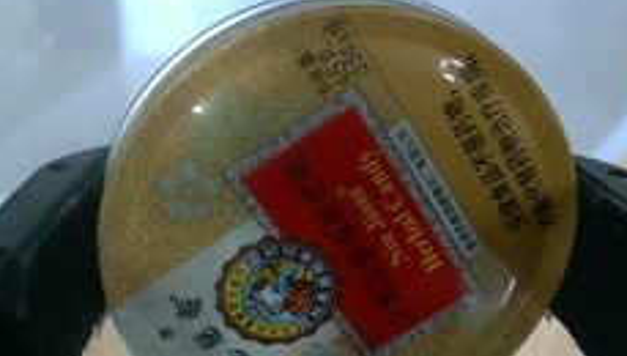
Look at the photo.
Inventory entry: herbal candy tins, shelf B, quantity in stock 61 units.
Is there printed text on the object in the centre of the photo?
Yes, there is printed text.

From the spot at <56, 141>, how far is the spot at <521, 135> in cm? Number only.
20.9

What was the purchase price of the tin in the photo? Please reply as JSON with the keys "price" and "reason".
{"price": null, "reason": "The purchase price cannot be determined from the photo."}

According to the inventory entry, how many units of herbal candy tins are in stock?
The inventory entry lists 61 units in stock.

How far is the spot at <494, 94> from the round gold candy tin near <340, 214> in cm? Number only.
2.6

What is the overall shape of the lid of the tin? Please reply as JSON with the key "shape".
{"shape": "round"}

